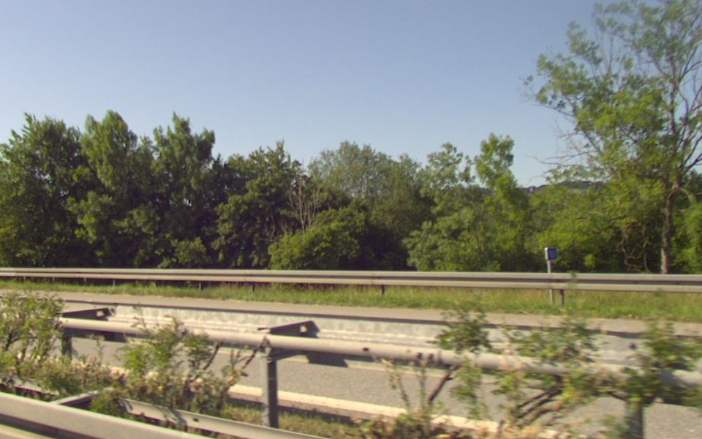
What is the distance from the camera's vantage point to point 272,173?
169 feet

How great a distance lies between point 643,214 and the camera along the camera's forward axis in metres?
36.4

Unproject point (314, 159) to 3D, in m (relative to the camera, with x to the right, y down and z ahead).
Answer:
(-3.22, -4.82, 61.38)

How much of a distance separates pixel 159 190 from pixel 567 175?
1064 inches

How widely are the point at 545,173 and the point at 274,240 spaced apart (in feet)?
57.5

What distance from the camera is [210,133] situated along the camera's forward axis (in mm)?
51456

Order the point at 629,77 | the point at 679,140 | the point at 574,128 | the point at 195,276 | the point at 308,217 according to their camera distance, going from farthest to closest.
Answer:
the point at 308,217, the point at 574,128, the point at 629,77, the point at 679,140, the point at 195,276

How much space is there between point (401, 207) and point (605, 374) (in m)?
51.7

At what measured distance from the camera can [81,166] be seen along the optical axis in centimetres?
5389

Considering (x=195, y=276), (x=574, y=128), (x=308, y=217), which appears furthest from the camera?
(x=308, y=217)

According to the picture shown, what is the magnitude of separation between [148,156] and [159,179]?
3097 mm

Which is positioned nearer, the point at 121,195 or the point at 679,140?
the point at 679,140

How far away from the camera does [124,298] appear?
538 cm

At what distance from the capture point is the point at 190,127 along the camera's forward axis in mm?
52007

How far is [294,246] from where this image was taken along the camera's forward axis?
144ft

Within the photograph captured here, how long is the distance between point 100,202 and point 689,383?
50.8 metres

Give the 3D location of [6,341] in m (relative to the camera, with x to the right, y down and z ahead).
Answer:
(-4.74, 1.62, 9.38)

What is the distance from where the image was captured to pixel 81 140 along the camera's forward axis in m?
54.2

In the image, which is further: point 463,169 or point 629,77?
point 463,169

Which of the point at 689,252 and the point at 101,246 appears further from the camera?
the point at 101,246

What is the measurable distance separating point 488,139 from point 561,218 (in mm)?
6127

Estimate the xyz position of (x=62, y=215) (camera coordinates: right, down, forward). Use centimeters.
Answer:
(-2168, -36, 5227)

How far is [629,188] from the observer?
38050mm
